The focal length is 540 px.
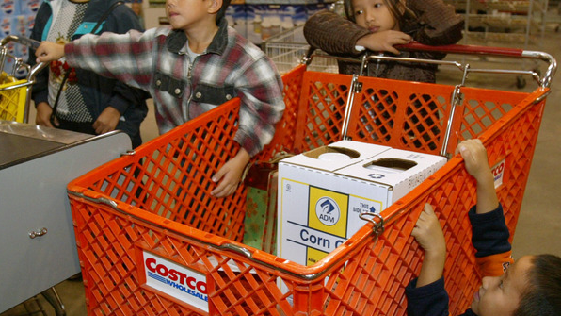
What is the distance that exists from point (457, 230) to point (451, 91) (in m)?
0.80

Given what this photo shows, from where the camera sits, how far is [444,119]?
2.15m

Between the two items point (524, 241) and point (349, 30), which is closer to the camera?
point (349, 30)

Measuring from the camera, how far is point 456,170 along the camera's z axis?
135 cm

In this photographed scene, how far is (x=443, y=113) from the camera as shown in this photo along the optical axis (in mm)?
2171

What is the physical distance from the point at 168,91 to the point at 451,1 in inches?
259

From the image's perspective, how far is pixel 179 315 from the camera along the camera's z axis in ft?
3.96

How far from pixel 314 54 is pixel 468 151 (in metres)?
1.25

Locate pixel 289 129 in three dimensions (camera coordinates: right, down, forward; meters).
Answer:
(0.04, -0.13, 2.48)

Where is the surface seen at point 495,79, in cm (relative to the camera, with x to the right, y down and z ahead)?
(316, -115, 771)

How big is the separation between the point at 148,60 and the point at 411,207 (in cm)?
129

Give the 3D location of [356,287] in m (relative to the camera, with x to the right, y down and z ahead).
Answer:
(0.15, 0.25, 1.03)

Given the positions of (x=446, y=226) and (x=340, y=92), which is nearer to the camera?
(x=446, y=226)

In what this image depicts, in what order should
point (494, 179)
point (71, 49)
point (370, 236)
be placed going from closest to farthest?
1. point (370, 236)
2. point (494, 179)
3. point (71, 49)

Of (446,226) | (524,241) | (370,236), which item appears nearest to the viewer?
(370,236)

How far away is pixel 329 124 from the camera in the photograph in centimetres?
259

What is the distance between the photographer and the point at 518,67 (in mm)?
7910

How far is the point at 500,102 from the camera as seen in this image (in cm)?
198

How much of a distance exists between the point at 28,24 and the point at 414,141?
23.0ft

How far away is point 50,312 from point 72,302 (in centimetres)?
10

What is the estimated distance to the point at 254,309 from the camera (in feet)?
3.35

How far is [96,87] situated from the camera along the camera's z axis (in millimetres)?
2539

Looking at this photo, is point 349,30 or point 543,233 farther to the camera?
point 543,233
